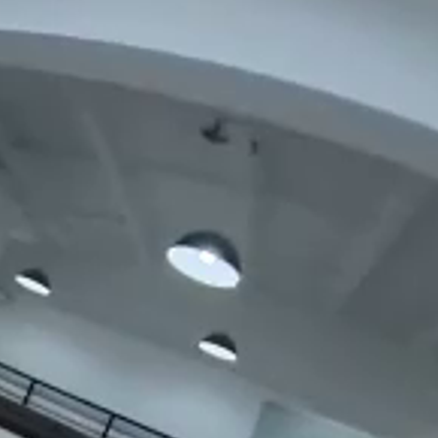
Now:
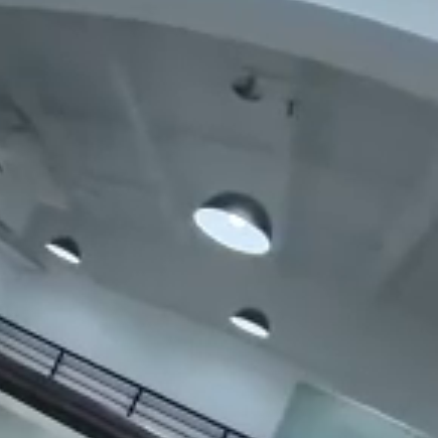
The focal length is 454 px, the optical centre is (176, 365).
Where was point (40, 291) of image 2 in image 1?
[8, 320]
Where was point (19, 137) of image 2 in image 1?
out of view
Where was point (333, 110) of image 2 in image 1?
[293, 147]
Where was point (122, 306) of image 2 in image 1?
[91, 335]
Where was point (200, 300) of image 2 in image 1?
[168, 327]
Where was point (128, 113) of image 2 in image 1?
[96, 150]
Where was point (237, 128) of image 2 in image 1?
[202, 165]
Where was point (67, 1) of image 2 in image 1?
[56, 66]
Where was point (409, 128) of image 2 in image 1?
[363, 162]
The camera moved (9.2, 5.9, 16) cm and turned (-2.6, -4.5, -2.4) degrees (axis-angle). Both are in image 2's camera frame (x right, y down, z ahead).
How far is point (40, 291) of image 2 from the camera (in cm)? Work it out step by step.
Match in image 1: (8, 320)
Lens distortion: too large to triangulate
Depth ≈ 712.9 cm
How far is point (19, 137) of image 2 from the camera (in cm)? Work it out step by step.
Match in image 1: out of view, so can't triangulate
Depth ≈ 499.5 cm
